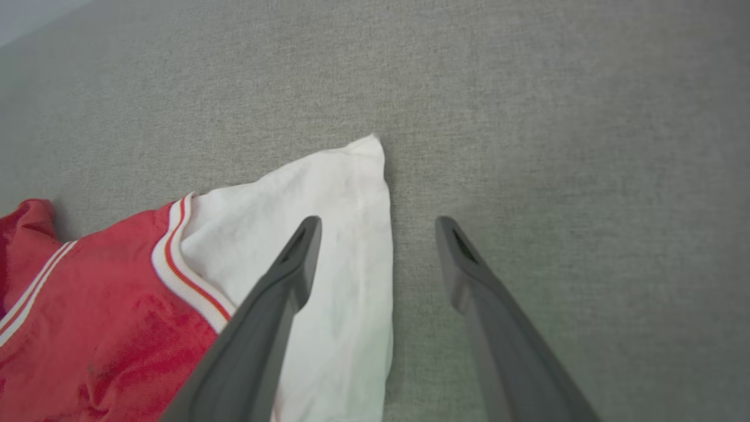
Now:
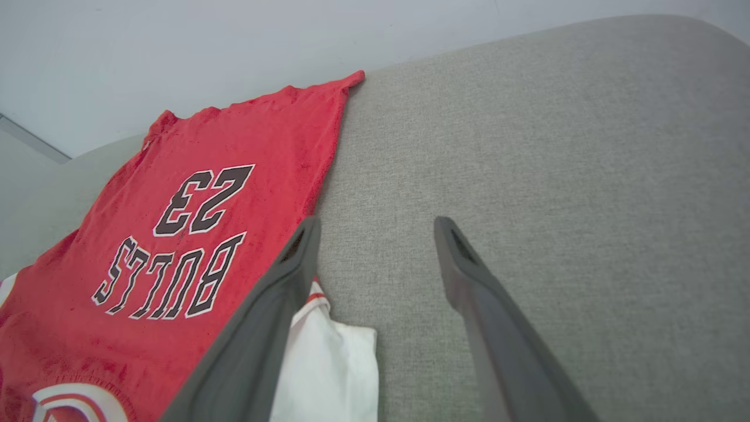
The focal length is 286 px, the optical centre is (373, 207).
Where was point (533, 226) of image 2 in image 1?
[537, 220]
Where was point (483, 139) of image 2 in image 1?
[481, 64]
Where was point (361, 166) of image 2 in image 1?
[300, 106]
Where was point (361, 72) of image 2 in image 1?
out of view
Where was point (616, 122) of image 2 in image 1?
[684, 46]
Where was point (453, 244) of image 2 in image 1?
on the gripper
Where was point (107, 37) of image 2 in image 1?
out of view
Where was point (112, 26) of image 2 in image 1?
out of view
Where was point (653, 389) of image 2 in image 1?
out of view
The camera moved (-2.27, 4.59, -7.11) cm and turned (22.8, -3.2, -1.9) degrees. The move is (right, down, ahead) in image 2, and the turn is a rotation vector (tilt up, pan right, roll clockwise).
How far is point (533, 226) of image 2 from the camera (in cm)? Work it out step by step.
Same point in image 1: (537, 220)
Lens distortion: small
Without the rotation = (537, 220) rotated by (-22.8, 3.2, 1.9) degrees = (577, 353)
Disparity in y = 353 - 226 = 127 px
Pixels from centre = 353 - 207 = 146 px
Depth = (focal length × move down - pixels from centre × move ahead) / disparity = (286 × 4.59 - 146 × (-7.11)) / 127 = (1312.74 - (-1038.06)) / 127 = 2350.8 / 127 = 18.5 cm
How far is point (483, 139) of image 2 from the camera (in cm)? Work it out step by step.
Same point in image 1: (481, 64)
Lens distortion: small
Without the rotation = (481, 64) rotated by (-22.8, 3.2, 1.9) degrees = (490, 190)
Disparity in y = 190 - 139 = 51 px
Pixels from centre = 190 - 207 = -17 px
Depth = (focal length × move down - pixels from centre × move ahead) / disparity = (286 × 4.59 - (-17) × (-7.11)) / 51 = (1312.74 - 120.87) / 51 = 1191.87 / 51 = 23.4 cm
